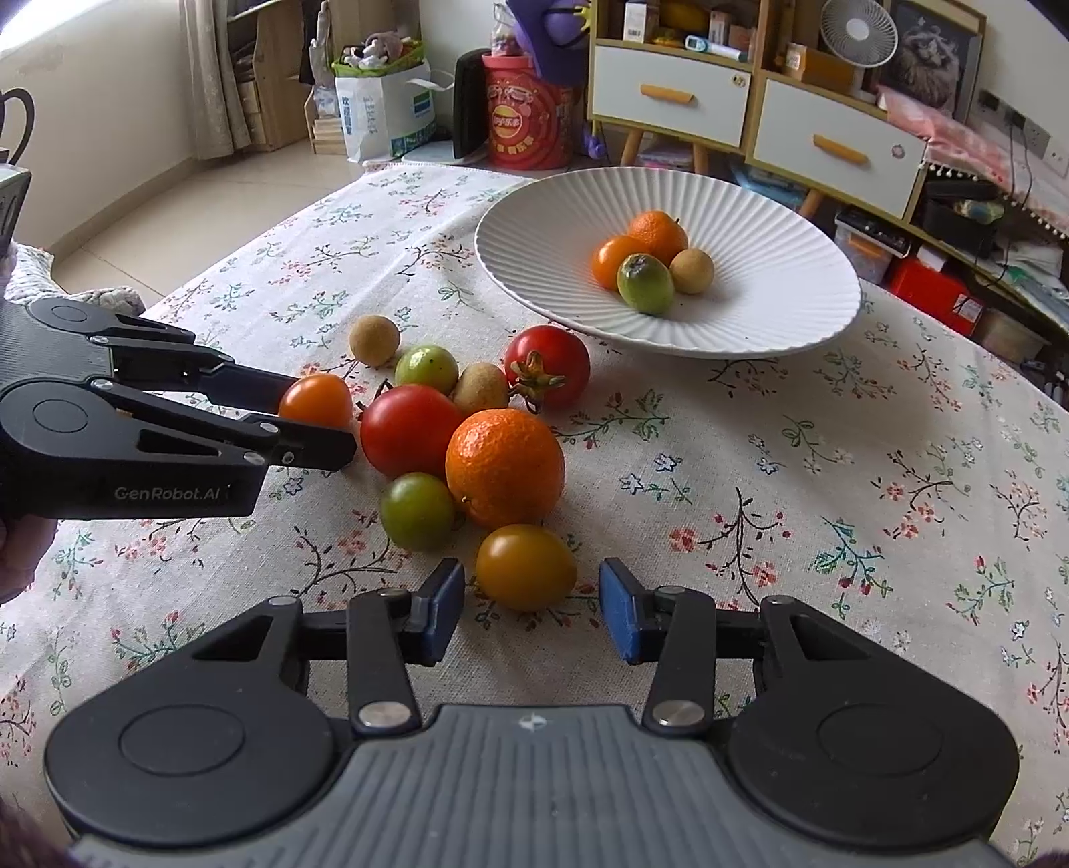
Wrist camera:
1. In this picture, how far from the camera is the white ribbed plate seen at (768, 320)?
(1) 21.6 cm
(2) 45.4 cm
1
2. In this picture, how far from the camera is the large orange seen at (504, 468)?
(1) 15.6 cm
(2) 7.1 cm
1
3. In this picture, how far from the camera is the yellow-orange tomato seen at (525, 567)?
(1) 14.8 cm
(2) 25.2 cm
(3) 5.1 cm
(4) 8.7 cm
1
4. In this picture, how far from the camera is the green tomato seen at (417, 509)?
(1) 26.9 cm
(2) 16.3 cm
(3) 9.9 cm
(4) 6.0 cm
2
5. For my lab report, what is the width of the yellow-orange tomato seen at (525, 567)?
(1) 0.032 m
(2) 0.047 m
1
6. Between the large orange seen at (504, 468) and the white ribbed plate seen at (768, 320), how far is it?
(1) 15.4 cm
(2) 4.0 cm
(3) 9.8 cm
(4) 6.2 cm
1
